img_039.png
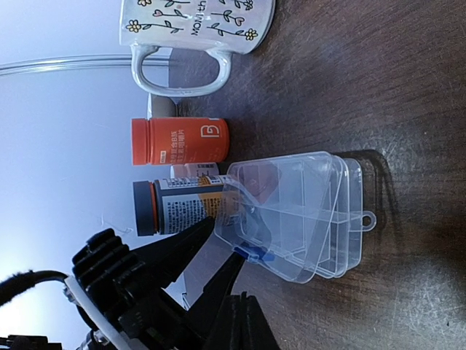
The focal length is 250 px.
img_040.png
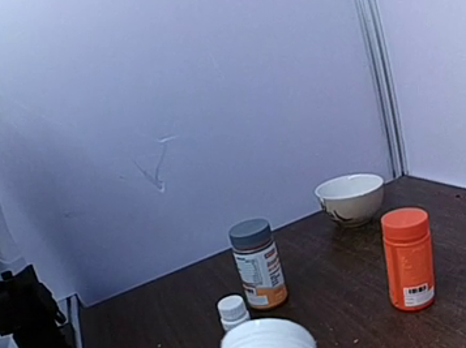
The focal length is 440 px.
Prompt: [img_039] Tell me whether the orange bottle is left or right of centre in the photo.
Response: left

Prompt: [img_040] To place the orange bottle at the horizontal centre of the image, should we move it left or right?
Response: left

